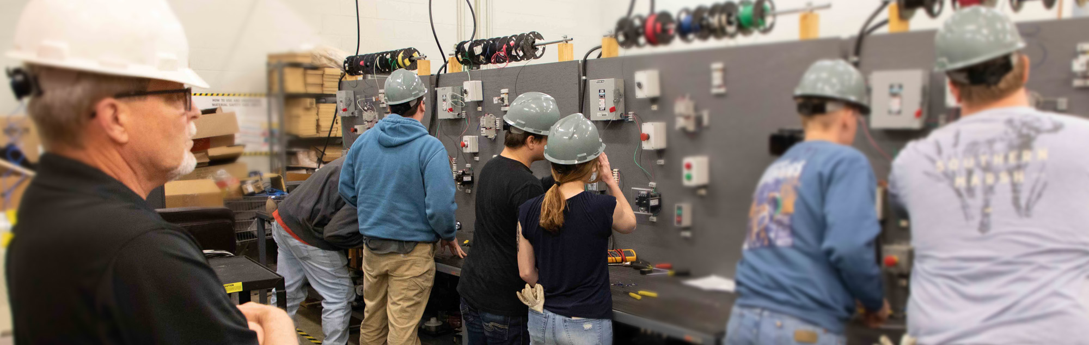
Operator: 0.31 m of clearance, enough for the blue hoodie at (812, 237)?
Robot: no
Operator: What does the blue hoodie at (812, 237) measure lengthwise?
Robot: 0.67 m
